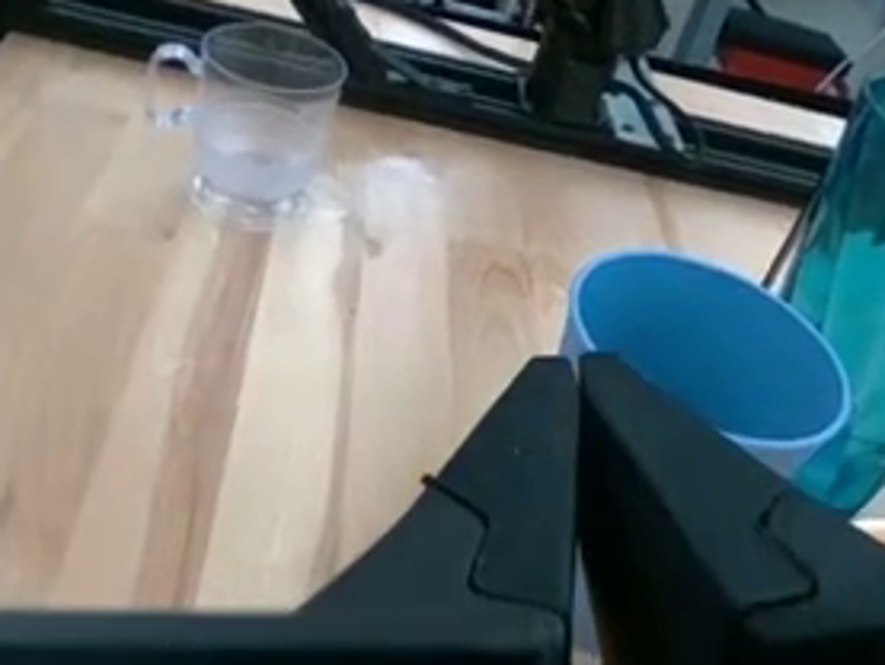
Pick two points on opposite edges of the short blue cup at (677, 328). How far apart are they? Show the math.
Real size ≈ 8.2 cm
Endpoints: (581, 275), (846, 422)
Size in the image = √((846 - 581)² + (422 - 275)²) = 303 px
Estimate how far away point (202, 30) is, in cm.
68.0
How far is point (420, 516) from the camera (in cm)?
6.9
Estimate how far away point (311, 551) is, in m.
0.375
